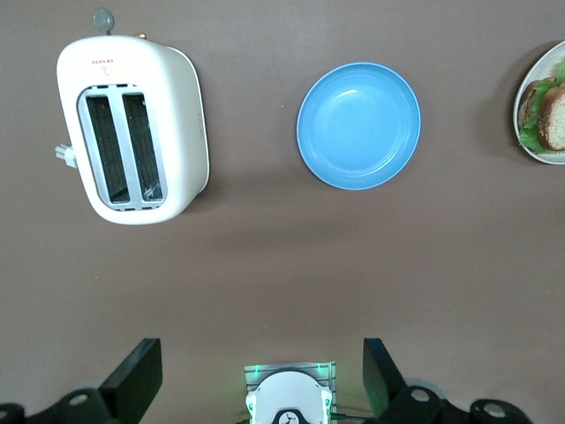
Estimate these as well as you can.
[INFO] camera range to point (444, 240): 639 mm
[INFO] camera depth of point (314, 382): 725 mm
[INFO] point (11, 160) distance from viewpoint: 566 mm
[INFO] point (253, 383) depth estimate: 743 mm
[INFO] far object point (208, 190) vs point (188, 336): point (188, 336)
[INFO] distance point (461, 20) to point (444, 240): 366 mm
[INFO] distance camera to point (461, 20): 517 mm
